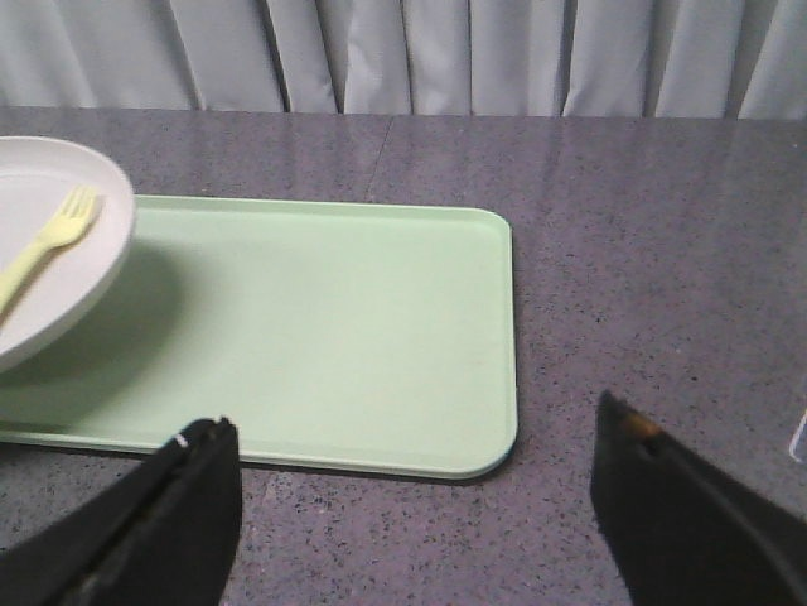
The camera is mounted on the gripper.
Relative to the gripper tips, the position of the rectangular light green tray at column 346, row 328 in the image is higher.
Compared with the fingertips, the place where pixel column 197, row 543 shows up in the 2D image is lower.
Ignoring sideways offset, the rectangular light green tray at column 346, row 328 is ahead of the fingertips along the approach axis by 28.0 centimetres.
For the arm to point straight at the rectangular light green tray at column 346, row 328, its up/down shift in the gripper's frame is 10.0 centimetres down.
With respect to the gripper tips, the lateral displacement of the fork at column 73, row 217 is 21.7 centimetres left.
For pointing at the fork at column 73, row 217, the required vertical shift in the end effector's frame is down.
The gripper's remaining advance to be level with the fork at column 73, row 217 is 29.8 centimetres.
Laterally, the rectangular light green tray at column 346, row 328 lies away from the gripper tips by 4.1 centimetres left.
